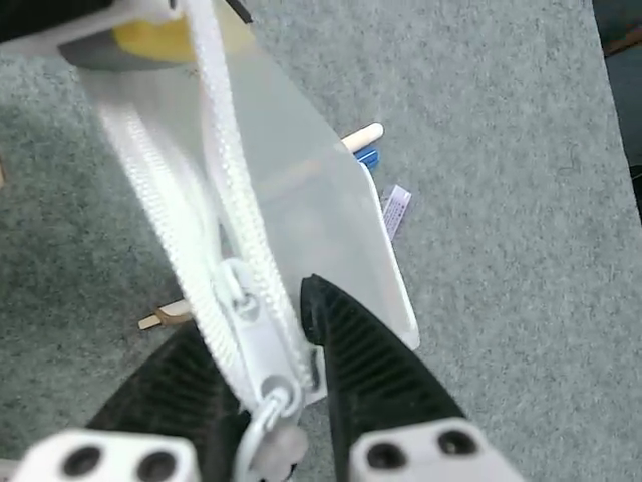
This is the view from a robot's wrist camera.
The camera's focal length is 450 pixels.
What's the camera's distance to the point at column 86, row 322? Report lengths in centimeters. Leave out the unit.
26.1
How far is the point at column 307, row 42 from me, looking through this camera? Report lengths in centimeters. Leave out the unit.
31.3
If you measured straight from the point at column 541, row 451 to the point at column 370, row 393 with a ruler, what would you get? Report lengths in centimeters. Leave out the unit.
35.2
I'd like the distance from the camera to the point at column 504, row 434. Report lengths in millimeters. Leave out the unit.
358
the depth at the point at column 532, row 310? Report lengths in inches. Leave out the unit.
14.6
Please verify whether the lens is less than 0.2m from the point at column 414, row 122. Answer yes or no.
No
